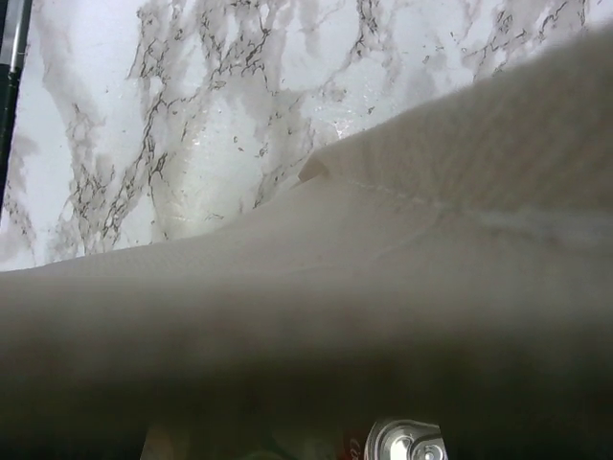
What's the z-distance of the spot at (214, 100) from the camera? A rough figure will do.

Roughly 26 cm

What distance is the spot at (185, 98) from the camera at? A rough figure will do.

Roughly 26 cm

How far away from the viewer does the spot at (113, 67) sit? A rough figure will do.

Roughly 26 cm

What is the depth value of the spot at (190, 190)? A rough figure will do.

Roughly 26 cm

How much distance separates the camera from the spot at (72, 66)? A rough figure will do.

Roughly 25 cm

